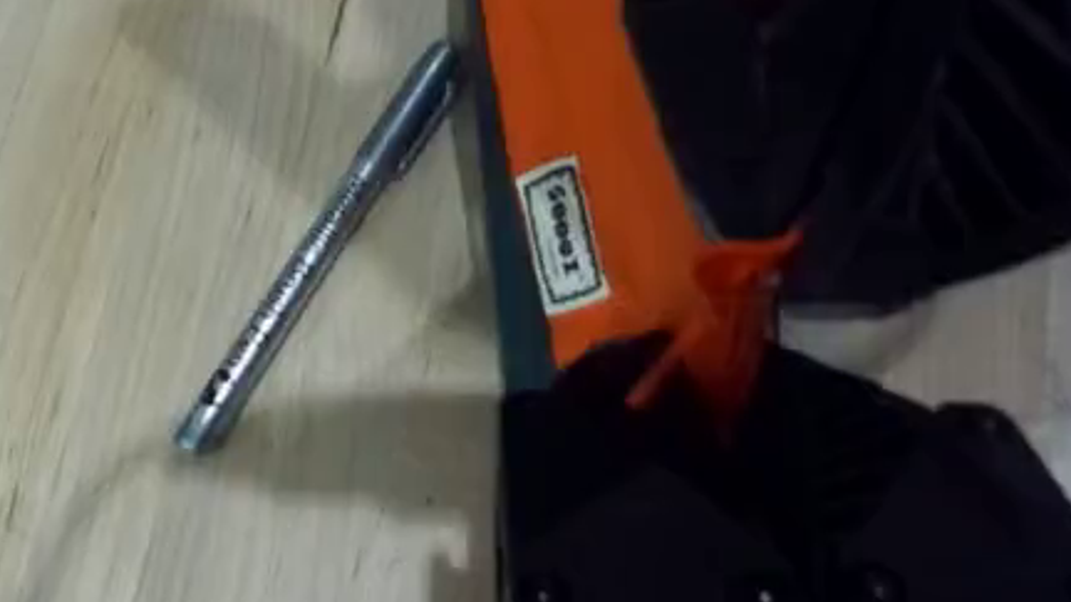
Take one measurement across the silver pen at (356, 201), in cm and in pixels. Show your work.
Physical span ≈ 14.0 cm
Endpoints: (194, 451), (455, 50)
Apparent span = √((455 − 194)² + (451 − 50)²) = 478 px
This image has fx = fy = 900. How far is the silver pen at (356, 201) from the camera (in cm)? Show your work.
Depth = focal length × physical span ÷ apparent span = 900 × 14.0 ÷ 478 = 26.4 cm
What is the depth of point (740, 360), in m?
0.149
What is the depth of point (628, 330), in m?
0.176
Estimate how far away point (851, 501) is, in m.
0.115
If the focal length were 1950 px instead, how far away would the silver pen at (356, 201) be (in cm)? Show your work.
Depth = focal length × physical span ÷ apparent span = 1950 × 14.0 ÷ 478 = 57.1 cm
